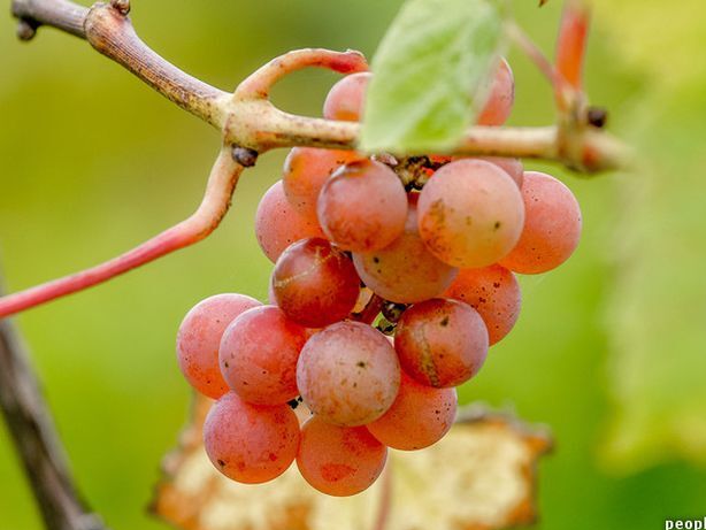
object width the ripe grape located at <470, 213> = 1.6 centimetres
3D distance between the ripe grape located at <470, 213> and the grape cluster located at <370, 301> = 3.9 centimetres
est. length of the grape cluster located at <370, 301> = 7.9 centimetres
depth to the grape cluster located at <370, 301> = 26.8 centimetres
camera depth of the ripe grape located at <470, 213> = 23.4 centimetres
